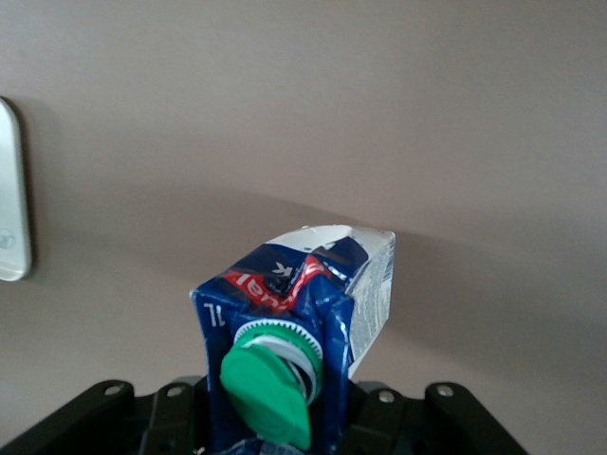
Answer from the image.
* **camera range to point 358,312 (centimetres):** 14.1
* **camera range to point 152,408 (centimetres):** 10.5
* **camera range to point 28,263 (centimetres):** 44.3
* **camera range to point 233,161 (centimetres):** 34.4
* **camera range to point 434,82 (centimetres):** 28.4
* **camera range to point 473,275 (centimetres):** 31.4
